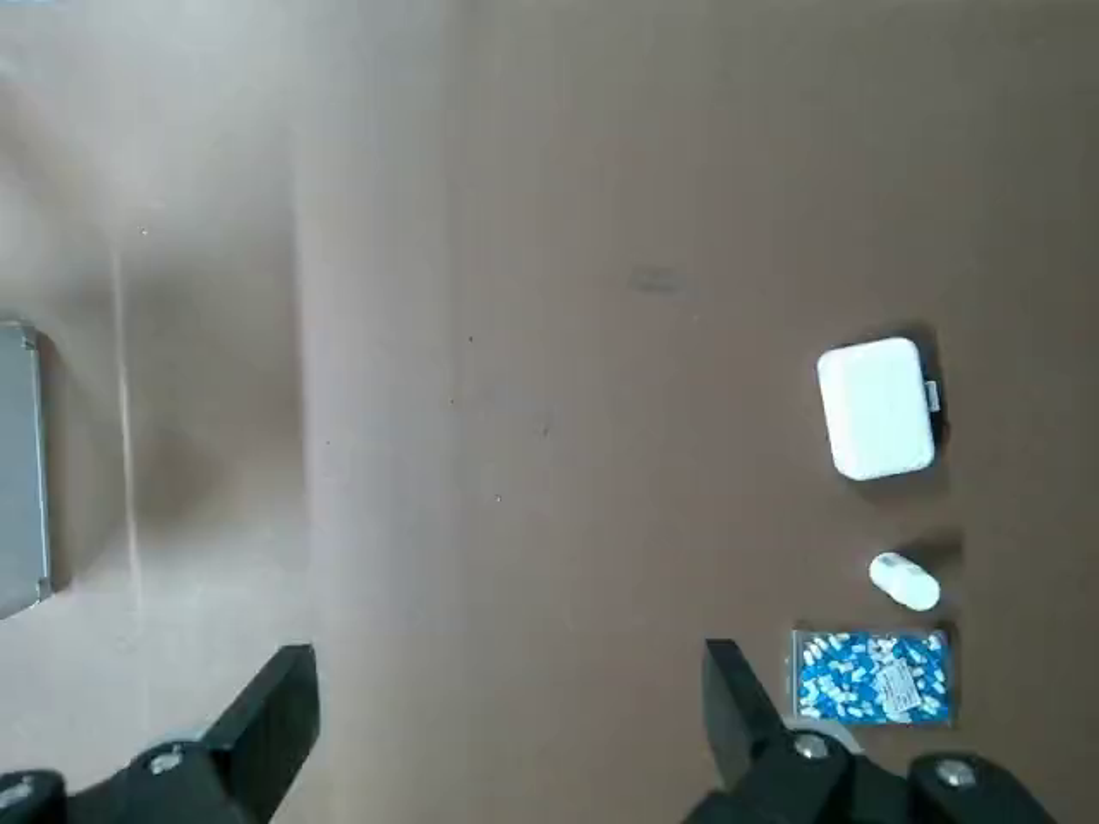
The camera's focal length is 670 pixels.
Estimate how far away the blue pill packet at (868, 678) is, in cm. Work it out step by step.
True span ≈ 13.3 cm
Edges: (794, 678), (950, 678)
Apparent span = 950 - 794 = 156 px
Depth = focal length * true span / apparent span = 670 * 13.3 / 156 = 57.1 cm
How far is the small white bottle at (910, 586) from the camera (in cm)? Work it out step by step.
True span ≈ 5.9 cm
Edges: (875, 560), (934, 603)
Apparent span = sqrt((934 - 875)^2 + (603 - 560)^2) = 73 px
Depth = focal length * true span / apparent span = 670 * 5.9 / 73 = 54.2 cm
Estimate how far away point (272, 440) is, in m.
0.583
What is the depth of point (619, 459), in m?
0.573
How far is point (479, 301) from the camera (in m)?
0.568
